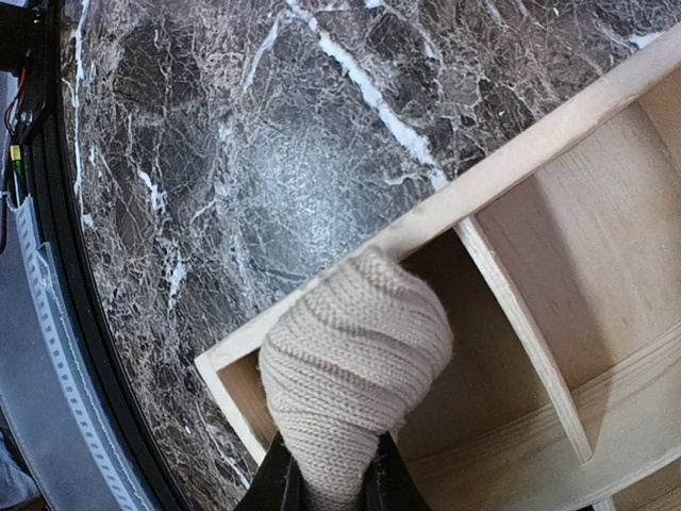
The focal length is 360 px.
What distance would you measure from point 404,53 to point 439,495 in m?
0.149

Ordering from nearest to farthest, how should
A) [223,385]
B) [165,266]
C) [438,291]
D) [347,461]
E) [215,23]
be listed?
1. [347,461]
2. [223,385]
3. [438,291]
4. [215,23]
5. [165,266]

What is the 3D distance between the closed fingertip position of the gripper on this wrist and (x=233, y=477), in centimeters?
12.3

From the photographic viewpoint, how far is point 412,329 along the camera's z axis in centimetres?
7.4

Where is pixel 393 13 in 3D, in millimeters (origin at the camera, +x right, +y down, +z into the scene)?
(23, -89, 112)

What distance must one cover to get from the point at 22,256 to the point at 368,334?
355mm

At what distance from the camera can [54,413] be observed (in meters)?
0.278

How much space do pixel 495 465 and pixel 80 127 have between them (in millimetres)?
291

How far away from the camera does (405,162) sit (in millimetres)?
119

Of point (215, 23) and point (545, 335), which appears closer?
point (545, 335)

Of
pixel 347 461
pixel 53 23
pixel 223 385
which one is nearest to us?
pixel 347 461

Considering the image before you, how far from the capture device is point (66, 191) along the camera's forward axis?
21.3 cm

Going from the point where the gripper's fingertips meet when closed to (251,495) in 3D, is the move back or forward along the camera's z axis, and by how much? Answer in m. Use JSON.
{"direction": "back", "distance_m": 0.037}

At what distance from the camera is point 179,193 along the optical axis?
6.40 inches

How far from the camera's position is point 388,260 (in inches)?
2.96

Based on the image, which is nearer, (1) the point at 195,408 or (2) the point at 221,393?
(2) the point at 221,393

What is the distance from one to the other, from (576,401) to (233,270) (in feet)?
0.470

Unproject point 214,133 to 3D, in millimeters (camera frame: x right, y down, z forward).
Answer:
(-52, -54, 150)

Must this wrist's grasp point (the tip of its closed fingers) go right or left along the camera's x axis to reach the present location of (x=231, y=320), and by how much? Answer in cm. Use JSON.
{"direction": "left", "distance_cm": 4.5}

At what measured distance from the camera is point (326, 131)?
5.08 inches

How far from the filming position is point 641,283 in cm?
9.0

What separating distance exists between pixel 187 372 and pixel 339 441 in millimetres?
136

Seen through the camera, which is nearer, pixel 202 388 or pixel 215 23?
pixel 215 23

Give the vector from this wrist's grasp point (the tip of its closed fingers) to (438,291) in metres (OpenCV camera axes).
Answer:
(0.036, -0.040, 0.025)

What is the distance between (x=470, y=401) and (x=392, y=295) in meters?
0.074

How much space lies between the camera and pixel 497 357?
11.3 cm

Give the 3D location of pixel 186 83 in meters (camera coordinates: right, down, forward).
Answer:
(-0.070, -0.084, 0.155)
